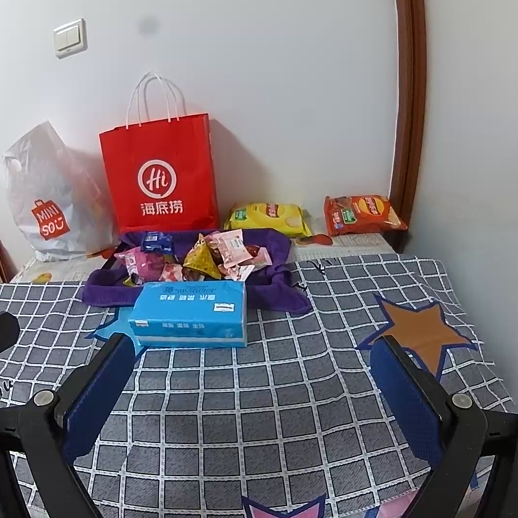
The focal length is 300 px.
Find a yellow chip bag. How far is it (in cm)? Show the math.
Pixel: (267, 218)
Edges: (230, 212), (307, 223)
Apparent span = sqrt((307 - 230)**2 + (223 - 212)**2) = 78 px
Real span ~ 17.6 cm
Depth = focal length * real span / apparent span = 300 * 17.6 / 78 = 67.7 cm
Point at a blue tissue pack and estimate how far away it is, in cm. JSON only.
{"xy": [192, 314], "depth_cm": 37.2}
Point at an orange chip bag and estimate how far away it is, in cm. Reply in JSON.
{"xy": [363, 215], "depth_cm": 66.4}
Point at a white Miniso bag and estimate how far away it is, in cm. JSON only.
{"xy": [51, 201], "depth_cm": 53.0}
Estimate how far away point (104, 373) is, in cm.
8.3
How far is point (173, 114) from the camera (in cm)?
60.5
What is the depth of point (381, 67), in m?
0.55
